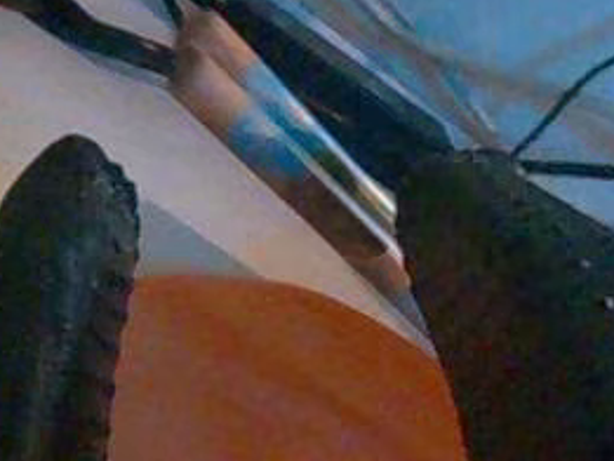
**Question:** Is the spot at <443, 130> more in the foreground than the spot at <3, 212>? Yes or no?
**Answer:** no

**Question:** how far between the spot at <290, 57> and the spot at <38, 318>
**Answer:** 15.5 in

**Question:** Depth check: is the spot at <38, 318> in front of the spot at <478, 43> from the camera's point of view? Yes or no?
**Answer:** yes

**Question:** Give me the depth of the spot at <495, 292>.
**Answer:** 3.3 in

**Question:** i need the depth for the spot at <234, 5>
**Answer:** 18.0 in

